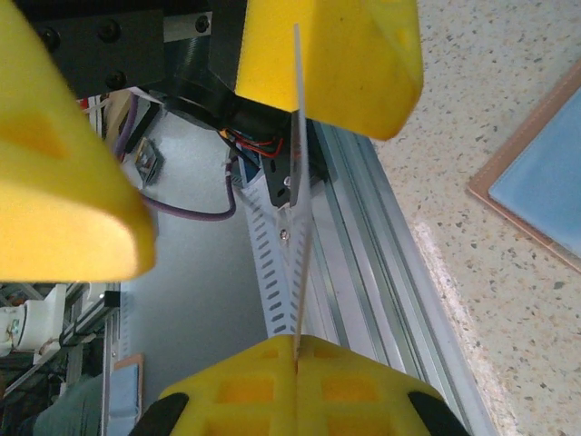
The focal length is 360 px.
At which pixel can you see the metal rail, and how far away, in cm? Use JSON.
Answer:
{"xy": [363, 273], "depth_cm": 27.3}

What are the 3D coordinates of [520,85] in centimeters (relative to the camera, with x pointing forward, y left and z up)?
(21.8, -14.2, 8.4)

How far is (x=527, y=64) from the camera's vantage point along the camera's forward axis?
21.8 cm

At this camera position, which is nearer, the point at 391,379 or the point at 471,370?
the point at 391,379

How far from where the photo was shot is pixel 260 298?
356 mm

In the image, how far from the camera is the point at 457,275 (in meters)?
0.223

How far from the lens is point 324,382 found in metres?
0.068

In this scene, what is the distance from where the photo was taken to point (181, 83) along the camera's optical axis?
0.909 feet

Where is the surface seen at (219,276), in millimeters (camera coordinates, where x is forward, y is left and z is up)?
(417, 85, -64)

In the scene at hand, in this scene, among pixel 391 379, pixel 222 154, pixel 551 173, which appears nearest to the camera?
pixel 391 379

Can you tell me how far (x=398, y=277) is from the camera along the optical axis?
251mm

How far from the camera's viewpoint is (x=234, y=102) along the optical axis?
1.047 ft

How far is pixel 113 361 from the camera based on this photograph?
59.7 cm

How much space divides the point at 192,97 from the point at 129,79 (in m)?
0.179

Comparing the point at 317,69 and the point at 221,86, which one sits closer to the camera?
the point at 317,69

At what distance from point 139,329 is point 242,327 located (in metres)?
0.272

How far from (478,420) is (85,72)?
0.808 ft

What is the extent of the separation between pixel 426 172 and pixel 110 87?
20.9 cm
